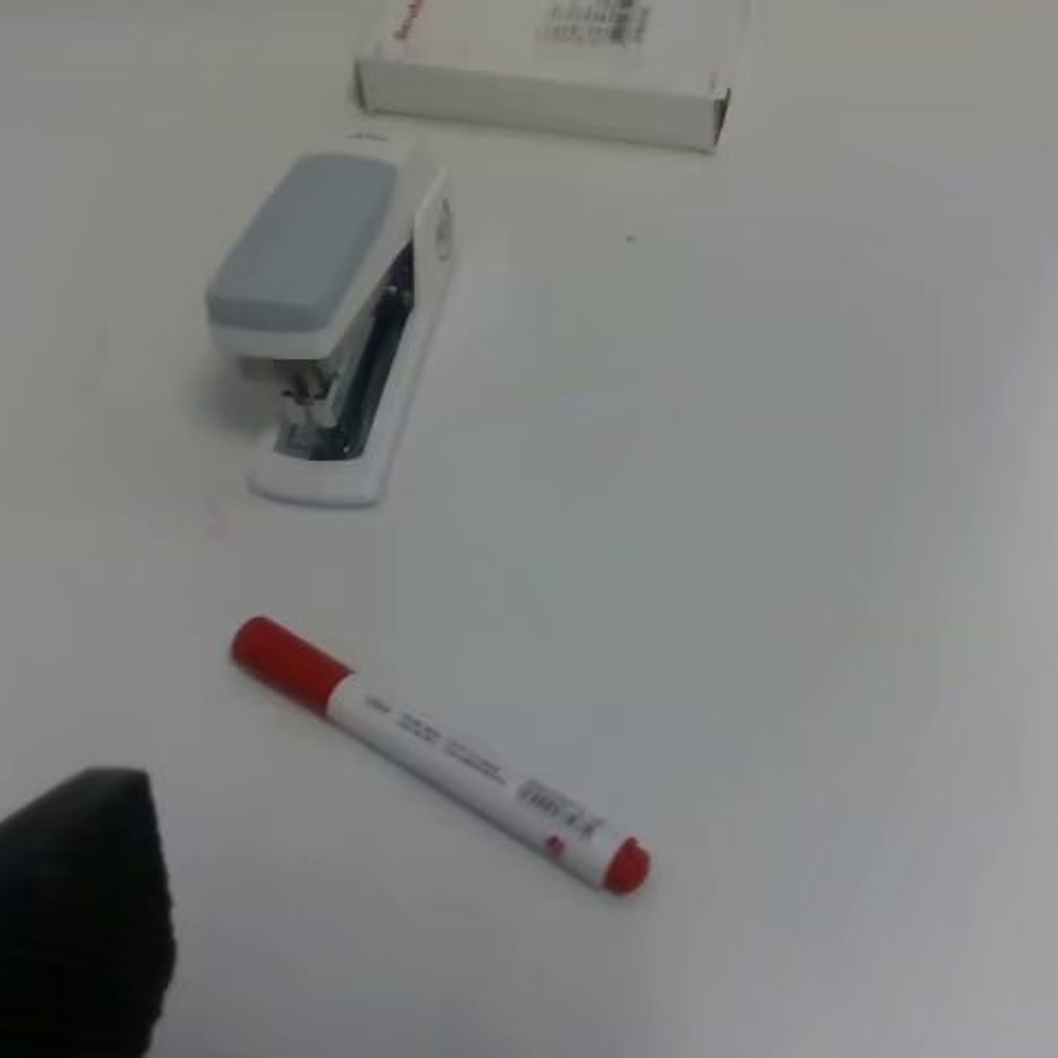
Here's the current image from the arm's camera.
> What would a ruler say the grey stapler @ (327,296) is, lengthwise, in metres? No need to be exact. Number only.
0.13
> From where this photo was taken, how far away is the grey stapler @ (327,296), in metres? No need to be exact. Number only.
0.40
